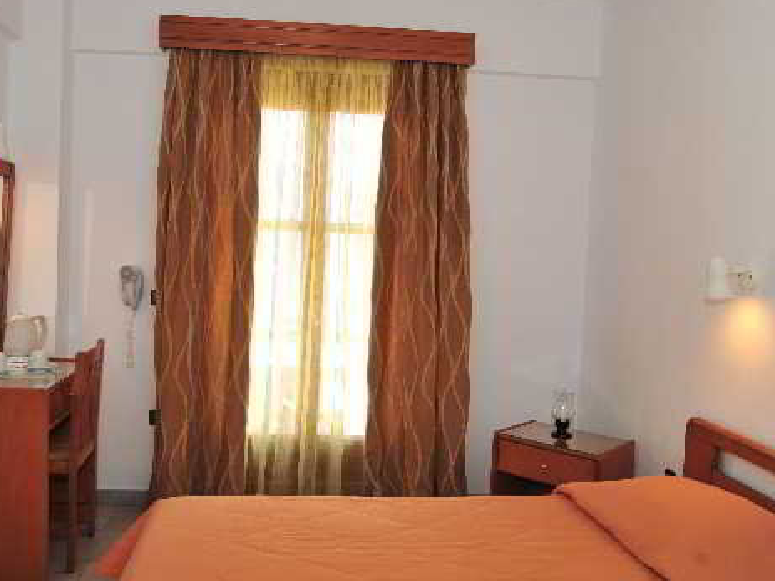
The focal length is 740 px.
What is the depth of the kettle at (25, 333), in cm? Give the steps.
Endpoints: (5, 332), (47, 332)
Real size ≈ 18.3 cm
Apparent size = 47 - 5 = 42 px
Depth = focal length · real size / apparent size = 740 · 18.3 / 42 = 322.4 cm
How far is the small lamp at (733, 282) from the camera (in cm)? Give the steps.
Endpoints: (706, 279), (761, 279)
Real size ≈ 18.0 cm
Apparent size = 761 - 706 = 55 px
Depth = focal length · real size / apparent size = 740 · 18.0 / 55 = 242.2 cm
